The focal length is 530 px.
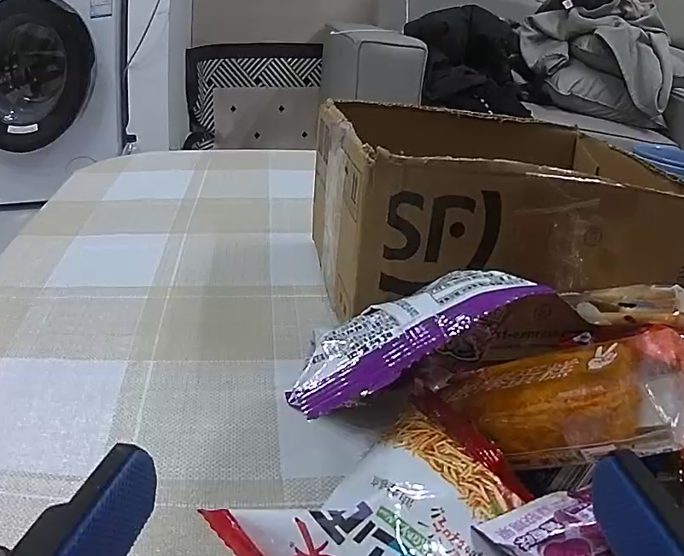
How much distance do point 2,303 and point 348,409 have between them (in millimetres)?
263

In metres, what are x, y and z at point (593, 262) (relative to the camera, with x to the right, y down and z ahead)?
(0.148, -0.010, 0.286)

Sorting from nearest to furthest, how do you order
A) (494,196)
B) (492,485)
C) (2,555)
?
(2,555), (492,485), (494,196)

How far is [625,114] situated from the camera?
6.835 feet

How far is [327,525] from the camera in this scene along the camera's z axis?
0.150 meters

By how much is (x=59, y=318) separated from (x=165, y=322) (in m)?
0.078

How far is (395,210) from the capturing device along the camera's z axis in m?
0.249

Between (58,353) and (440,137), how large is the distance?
0.320m

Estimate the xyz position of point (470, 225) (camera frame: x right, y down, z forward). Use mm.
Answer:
(64, -27, 258)

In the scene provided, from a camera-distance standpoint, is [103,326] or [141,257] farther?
[141,257]

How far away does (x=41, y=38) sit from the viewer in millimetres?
1423

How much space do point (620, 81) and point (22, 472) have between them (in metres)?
2.539

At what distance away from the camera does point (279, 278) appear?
37.4cm

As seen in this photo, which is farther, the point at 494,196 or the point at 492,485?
the point at 494,196

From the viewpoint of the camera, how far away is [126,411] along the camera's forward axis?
245mm

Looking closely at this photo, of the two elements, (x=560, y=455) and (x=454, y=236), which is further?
(x=454, y=236)

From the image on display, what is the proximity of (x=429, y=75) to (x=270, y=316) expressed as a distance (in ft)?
5.326

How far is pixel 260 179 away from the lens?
572mm

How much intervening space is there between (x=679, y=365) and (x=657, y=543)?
0.422 feet

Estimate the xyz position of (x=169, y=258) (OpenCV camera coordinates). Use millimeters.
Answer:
(-133, -16, 392)

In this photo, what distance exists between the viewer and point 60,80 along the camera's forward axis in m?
1.509

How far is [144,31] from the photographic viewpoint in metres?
1.522

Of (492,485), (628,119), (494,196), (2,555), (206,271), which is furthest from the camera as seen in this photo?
(628,119)
